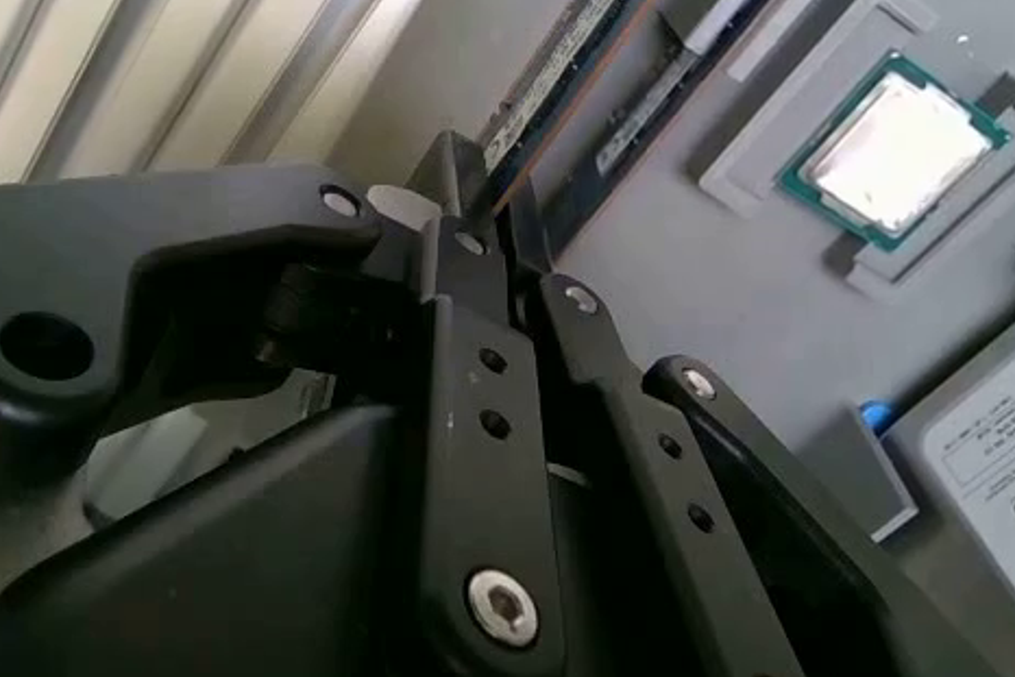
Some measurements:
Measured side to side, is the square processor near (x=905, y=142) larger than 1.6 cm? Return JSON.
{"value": true}
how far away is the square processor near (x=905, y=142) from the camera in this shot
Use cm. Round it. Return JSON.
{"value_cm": 19}
